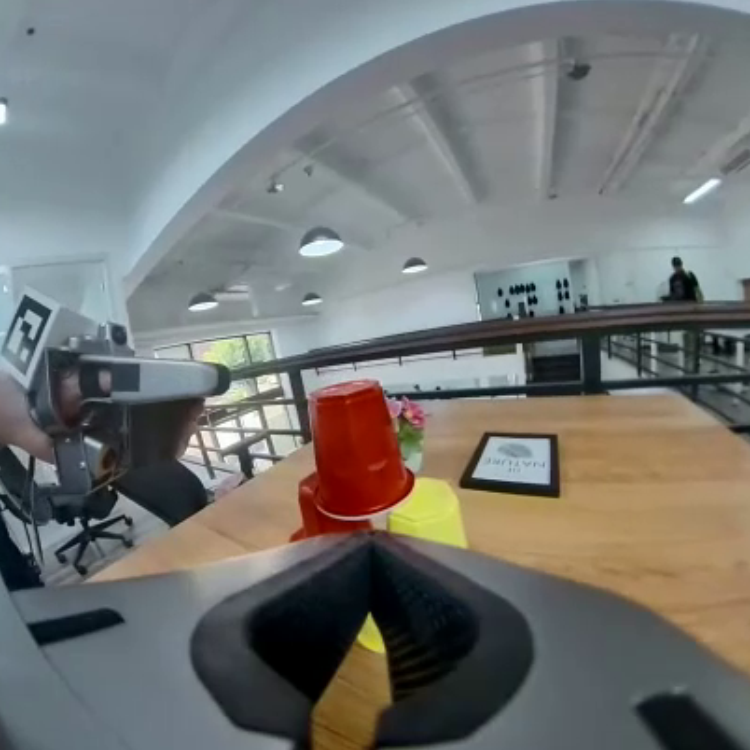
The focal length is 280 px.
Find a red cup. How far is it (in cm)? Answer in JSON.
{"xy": [364, 478], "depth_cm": 17.0}
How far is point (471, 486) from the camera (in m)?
0.424
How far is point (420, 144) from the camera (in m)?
2.846
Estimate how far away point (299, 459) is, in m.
0.656
